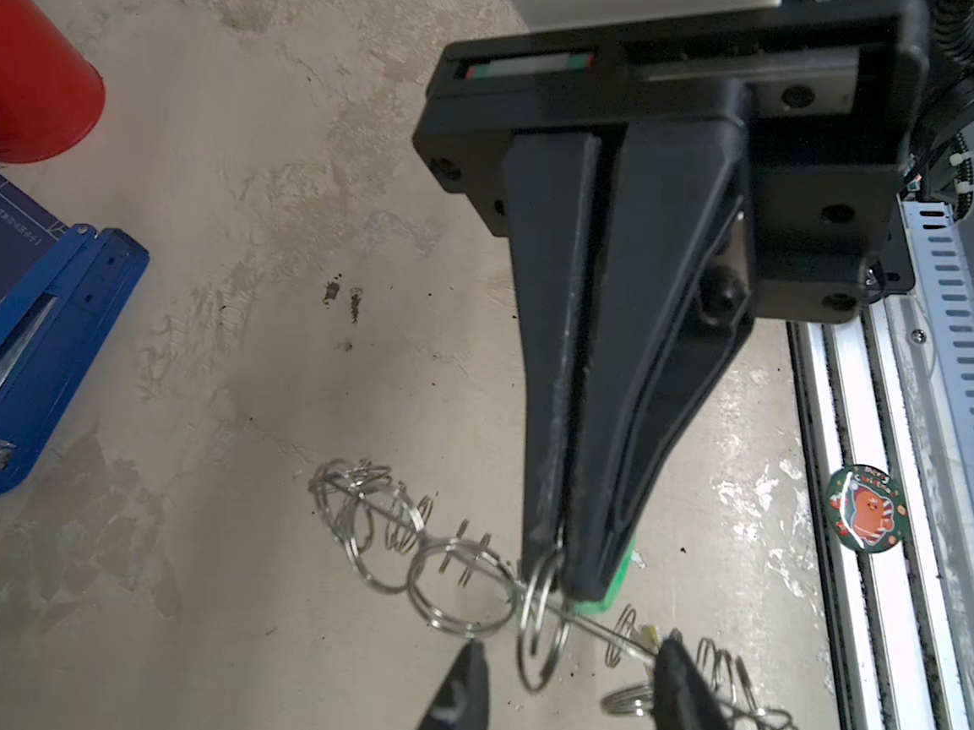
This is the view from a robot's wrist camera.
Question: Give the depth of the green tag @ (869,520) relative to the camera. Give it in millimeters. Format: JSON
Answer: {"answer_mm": 346}

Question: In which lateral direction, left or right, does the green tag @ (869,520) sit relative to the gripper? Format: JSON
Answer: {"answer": "right"}

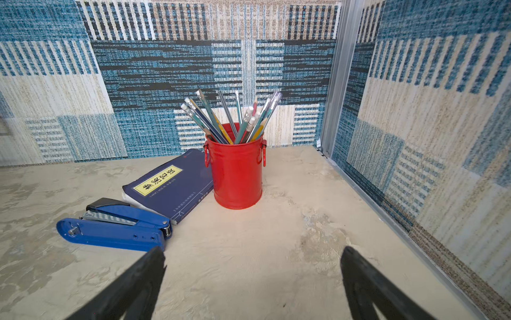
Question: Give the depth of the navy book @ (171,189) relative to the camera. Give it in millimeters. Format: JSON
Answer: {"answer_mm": 338}

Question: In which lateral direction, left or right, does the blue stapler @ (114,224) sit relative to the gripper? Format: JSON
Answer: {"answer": "left"}

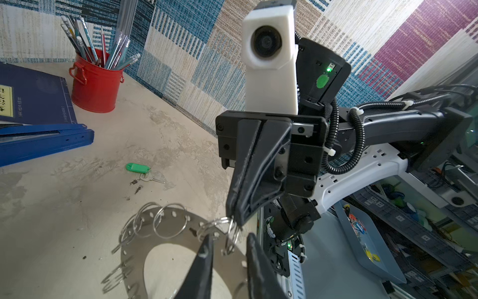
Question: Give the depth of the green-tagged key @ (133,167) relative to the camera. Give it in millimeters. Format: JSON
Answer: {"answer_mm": 370}

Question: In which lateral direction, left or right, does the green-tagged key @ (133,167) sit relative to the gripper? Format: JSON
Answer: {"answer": "left"}

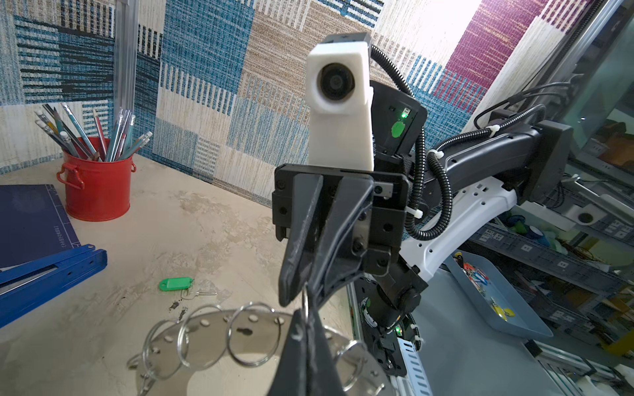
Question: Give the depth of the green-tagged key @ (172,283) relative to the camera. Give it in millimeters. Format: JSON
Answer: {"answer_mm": 359}

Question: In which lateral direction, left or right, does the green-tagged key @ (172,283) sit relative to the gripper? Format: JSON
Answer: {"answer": "left"}

